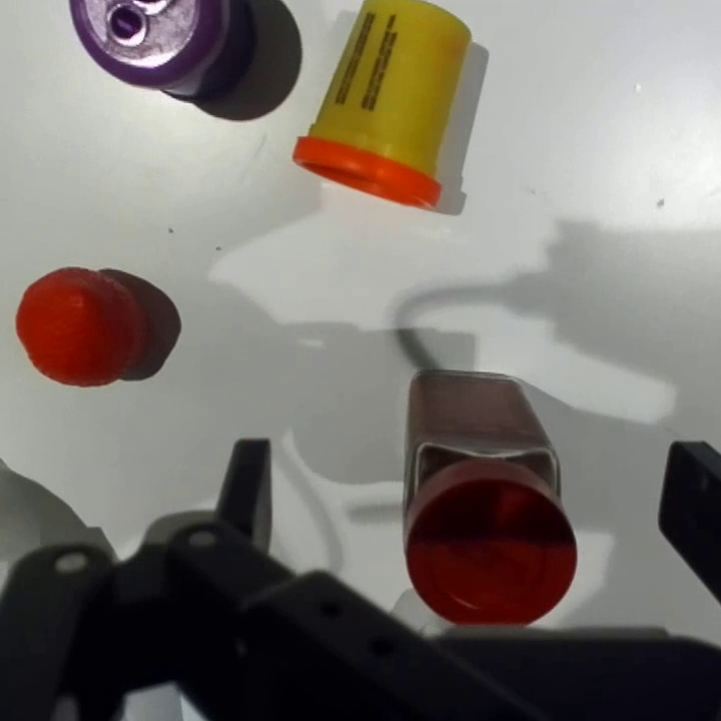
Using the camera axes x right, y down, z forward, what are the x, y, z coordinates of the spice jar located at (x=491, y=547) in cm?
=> 4.2, 4.7, 19.2
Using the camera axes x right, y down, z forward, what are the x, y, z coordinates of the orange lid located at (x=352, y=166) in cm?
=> 0.6, -6.1, 22.6
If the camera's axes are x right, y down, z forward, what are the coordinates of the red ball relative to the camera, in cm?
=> -8.6, -1.7, 25.2
